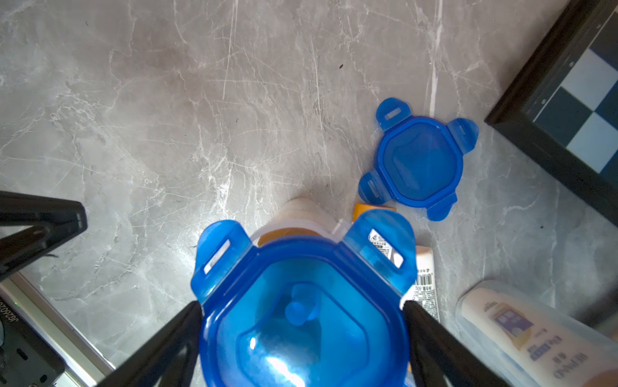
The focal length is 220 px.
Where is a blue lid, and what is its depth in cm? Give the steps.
Pixel: (415, 176)
Endpoints: (377, 149), (461, 173)
Span in the image = sqrt((461 - 377)**2 + (173 - 149)**2) = 87 px
True span ~ 8.6 cm
Distance = focal length * true span / span in the image = 220 * 8.6 / 87 = 21.7 cm
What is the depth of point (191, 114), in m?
0.230
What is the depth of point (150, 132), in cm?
23.3
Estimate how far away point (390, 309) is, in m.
0.084
